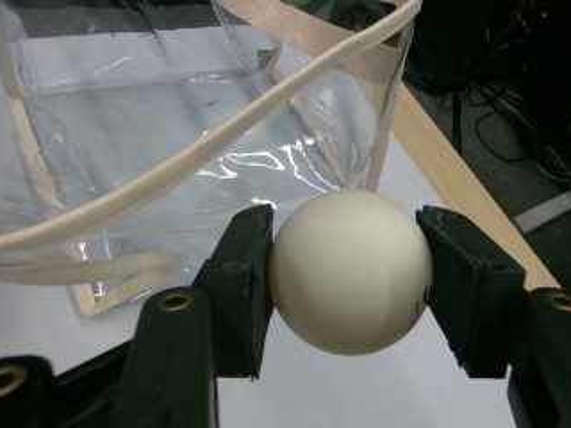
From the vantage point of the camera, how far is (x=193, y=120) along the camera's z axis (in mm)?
376

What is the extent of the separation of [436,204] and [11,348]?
37.2 cm

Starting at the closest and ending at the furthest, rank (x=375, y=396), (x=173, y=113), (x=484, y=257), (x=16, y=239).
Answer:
1. (x=484, y=257)
2. (x=16, y=239)
3. (x=375, y=396)
4. (x=173, y=113)

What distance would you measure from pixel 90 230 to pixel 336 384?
8.73 inches

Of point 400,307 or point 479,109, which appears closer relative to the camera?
point 400,307

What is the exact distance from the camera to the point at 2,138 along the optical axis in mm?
317

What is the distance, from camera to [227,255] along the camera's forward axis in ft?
0.26

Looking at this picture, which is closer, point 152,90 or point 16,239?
point 16,239

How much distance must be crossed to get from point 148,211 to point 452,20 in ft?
4.77

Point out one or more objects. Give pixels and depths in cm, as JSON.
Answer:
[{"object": "smooth cream-white plastic ball", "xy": [350, 270], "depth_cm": 8.0}]

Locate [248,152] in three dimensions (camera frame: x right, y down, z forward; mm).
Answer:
(-34, -59, 373)

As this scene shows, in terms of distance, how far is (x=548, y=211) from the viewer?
1340 millimetres

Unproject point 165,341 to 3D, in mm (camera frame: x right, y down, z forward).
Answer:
(-18, 20, 61)

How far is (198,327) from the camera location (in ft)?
0.21

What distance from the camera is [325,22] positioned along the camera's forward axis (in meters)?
0.25

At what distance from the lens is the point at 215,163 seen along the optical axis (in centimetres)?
35.8

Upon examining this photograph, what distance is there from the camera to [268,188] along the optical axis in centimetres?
35.8

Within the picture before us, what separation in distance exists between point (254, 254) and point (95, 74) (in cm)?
36.2
